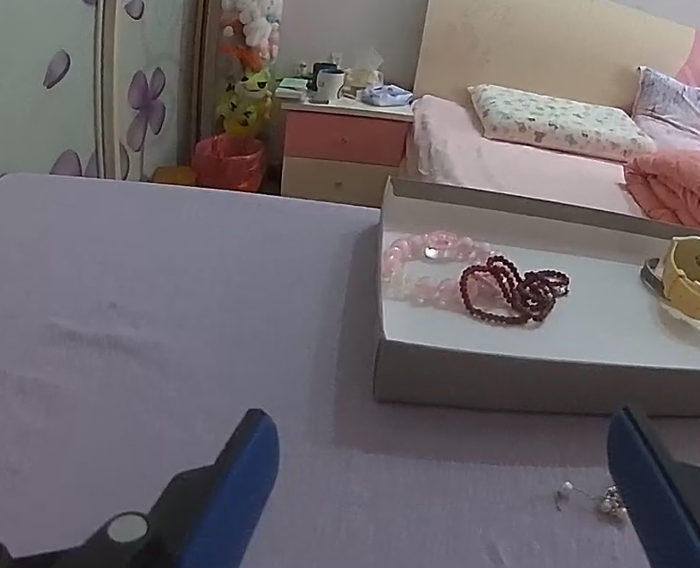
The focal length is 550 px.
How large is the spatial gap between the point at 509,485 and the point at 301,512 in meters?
0.087

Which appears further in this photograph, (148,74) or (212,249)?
(148,74)

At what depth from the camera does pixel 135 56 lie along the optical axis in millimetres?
1468

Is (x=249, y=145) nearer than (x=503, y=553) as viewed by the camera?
No

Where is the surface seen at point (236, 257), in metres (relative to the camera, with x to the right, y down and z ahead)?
(-0.074, -0.017, 0.354)

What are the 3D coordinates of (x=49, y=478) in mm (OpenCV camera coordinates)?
(-126, 77, 191)

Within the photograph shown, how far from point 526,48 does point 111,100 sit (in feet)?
5.119

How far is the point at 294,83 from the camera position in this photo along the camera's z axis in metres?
1.948

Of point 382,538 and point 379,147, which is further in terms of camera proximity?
point 379,147

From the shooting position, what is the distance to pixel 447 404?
0.250 meters

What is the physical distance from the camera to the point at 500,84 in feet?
6.760

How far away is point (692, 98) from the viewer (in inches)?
75.53

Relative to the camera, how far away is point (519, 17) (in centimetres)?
192.8

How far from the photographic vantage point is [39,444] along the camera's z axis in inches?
8.07

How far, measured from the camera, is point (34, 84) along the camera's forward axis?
1.008 m

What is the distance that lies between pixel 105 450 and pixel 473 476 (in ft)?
0.512

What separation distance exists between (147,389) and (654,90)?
231.0cm
